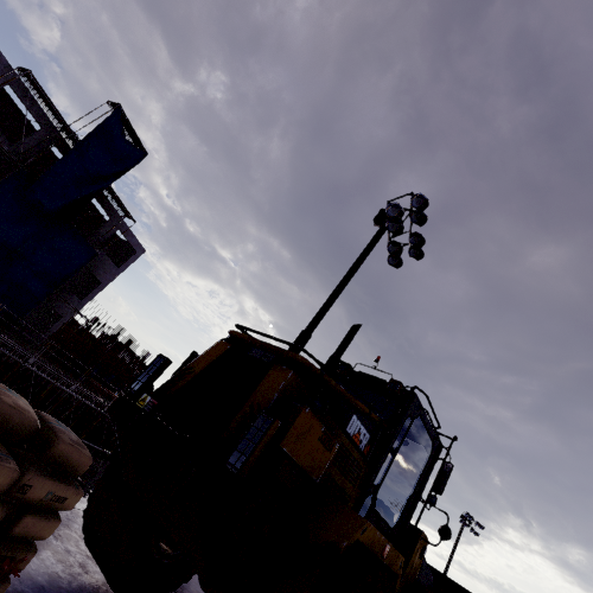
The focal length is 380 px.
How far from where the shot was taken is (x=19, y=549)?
266 centimetres

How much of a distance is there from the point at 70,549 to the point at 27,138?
28928mm

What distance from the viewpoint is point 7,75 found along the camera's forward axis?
23826mm

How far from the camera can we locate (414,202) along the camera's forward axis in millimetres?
11850

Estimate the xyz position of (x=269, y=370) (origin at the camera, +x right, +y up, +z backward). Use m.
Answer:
(-0.26, -0.76, -3.91)

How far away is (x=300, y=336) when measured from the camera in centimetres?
1075

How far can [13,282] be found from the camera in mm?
26765

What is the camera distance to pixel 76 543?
527cm

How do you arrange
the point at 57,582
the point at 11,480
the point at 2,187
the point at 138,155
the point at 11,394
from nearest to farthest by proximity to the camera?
the point at 11,480 < the point at 11,394 < the point at 57,582 < the point at 2,187 < the point at 138,155

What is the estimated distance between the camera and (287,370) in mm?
3814

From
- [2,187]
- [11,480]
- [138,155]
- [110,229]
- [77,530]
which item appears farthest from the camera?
[110,229]

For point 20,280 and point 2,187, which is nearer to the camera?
point 2,187

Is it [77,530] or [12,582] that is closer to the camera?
[12,582]

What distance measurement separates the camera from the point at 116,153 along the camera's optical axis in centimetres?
2869

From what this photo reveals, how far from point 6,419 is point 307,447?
7.66 ft

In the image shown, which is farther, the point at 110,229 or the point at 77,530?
the point at 110,229

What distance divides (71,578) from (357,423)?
3629 millimetres

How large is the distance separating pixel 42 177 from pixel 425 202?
25.1 m

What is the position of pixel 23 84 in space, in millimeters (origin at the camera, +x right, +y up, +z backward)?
(-17043, 13293, -24573)

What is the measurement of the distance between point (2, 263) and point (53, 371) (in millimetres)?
7766

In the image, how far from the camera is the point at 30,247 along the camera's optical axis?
26.7 meters

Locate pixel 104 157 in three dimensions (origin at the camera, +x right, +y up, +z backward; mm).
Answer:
(-13727, 10085, -28077)

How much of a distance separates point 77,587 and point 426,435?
5.22m
